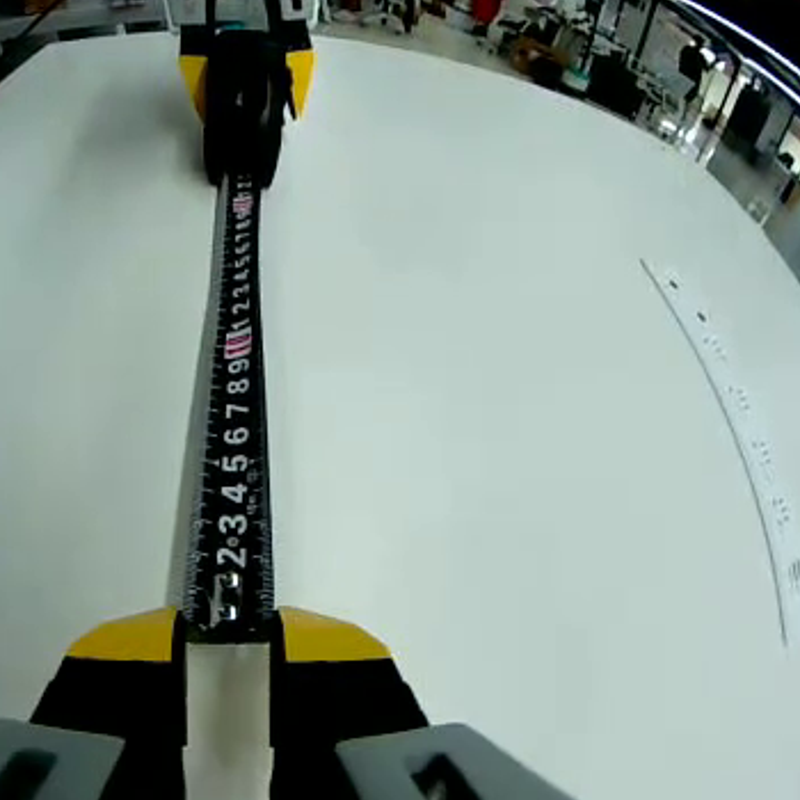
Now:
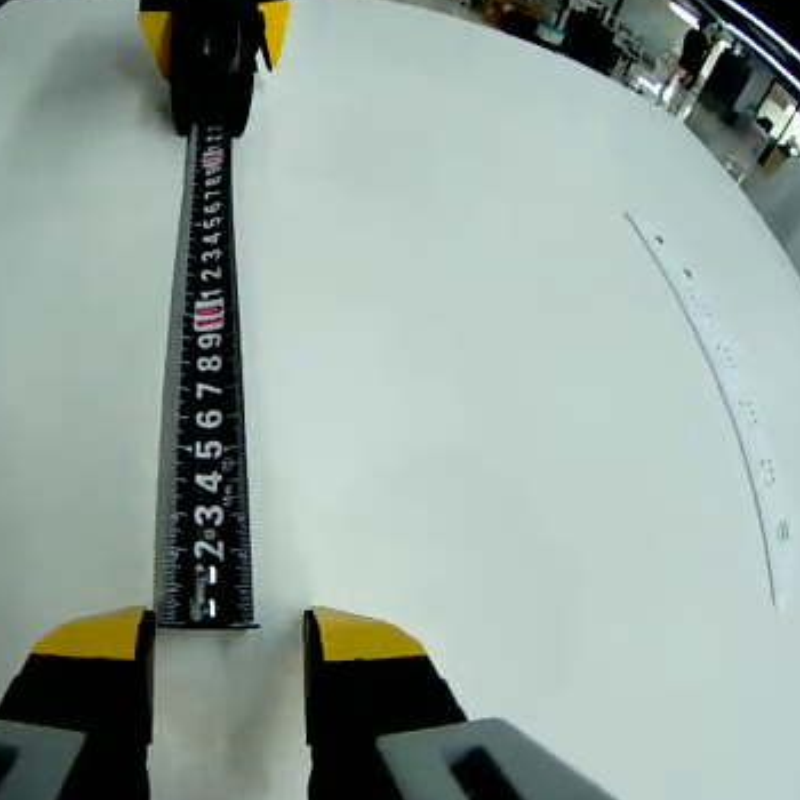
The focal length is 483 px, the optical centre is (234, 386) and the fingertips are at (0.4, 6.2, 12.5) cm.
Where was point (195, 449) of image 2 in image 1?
[222, 463]
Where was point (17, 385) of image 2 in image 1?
[52, 406]
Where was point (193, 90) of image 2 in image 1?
[224, 140]
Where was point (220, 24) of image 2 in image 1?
[252, 78]
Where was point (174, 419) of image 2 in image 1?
[202, 436]
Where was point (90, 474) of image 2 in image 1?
[120, 486]
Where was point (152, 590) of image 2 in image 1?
[172, 592]
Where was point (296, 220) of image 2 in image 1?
[320, 263]
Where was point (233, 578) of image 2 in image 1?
[254, 583]
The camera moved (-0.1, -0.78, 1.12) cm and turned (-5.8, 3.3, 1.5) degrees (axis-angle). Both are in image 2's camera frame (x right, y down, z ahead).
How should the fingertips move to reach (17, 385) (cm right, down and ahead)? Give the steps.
In image 1: (52, 406)
Lens distortion: small
Without the rotation = (52, 406) rotated by (5.8, -3.3, -1.5) degrees = (19, 362)
Disparity in y = 362 - 385 = -23 px
Pixels from centre = 362 - 386 = -24 px
Depth = (focal length * move down - pixels from centre * move ahead) / disparity = (483 * (-0.78) - (-24) * 1.12) / (-23) = (-376.74 - (-26.88)) / (-23) = -349.86 / (-23) = 15.2 cm
Right of the camera ≈ -7.3 cm
Down from the camera ≈ 0.0 cm
Offset = (right, down, depth) - fingertips = (-7.3, 0.0, 15.2) - (0.4, 6.2, 12.5) = (-7.7, -6.2, 2.7) cm
Between the fingers? no
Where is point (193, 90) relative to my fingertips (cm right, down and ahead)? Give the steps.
In image 1: (224, 140)
Lens distortion: too large to triangulate
Depth by eye ≈ 22.1 cm
Right of the camera ≈ -2.2 cm
Down from the camera ≈ -15.7 cm
Offset = (right, down, depth) - fingertips = (-2.2, -15.7, 22.1) - (0.4, 6.2, 12.5) = (-2.6, -21.9, 9.6) cm
Between the fingers? no
